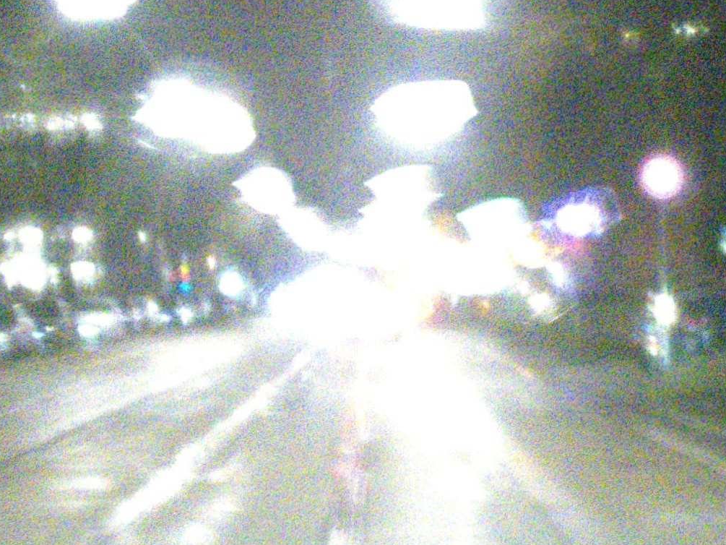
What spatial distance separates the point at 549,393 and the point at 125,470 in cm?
1664

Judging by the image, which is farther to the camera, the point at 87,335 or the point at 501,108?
the point at 87,335

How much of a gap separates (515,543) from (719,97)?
2241 centimetres

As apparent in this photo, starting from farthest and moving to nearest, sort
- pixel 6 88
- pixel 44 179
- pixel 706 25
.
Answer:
pixel 44 179
pixel 6 88
pixel 706 25

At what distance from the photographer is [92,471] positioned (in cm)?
2050

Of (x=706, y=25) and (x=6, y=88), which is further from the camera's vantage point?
(x=6, y=88)

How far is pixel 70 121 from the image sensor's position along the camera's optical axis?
58.3m

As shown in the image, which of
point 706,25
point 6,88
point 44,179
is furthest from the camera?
point 44,179

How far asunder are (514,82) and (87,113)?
23.1 metres

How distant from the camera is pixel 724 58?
36457 millimetres

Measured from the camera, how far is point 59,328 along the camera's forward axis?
70.4 m

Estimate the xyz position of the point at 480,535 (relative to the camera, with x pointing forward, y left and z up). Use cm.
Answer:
(1551, -73, -164)

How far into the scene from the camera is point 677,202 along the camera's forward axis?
120 ft

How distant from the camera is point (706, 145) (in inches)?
1439

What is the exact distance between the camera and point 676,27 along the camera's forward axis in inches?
1438

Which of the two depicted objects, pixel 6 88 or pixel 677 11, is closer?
pixel 677 11

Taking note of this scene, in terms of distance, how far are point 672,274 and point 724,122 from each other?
2350 millimetres

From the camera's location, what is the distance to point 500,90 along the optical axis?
3689 cm

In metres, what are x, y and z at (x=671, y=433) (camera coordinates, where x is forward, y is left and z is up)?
(36.60, -4.57, -2.36)

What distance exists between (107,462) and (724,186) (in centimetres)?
1759

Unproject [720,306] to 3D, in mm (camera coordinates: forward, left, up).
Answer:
(36590, -5297, -490)

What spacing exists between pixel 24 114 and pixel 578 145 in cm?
2415

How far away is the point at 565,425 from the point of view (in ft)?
121
